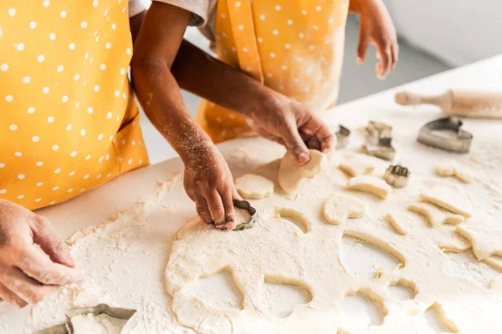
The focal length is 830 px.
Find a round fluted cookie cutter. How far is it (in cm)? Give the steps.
Location: (245, 208)
Edge pixels: (242, 230), (244, 200)
Apparent size = sqrt((244 - 242)^2 + (230 - 200)^2) = 30 px
Actual size ≈ 3.5 cm
Depth = focal length * actual size / apparent size = 830 * 3.5 / 30 = 96.8 cm
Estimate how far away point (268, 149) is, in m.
1.11
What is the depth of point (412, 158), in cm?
109.7
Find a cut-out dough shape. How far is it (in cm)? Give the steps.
Location: (436, 214)
Edge pixels: (408, 206), (461, 222)
Apparent size = sqrt((461 - 408)^2 + (222 - 206)^2) = 55 px
Actual size ≈ 6.6 cm
Depth = focal length * actual size / apparent size = 830 * 6.6 / 55 = 99.6 cm
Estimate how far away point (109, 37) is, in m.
0.96
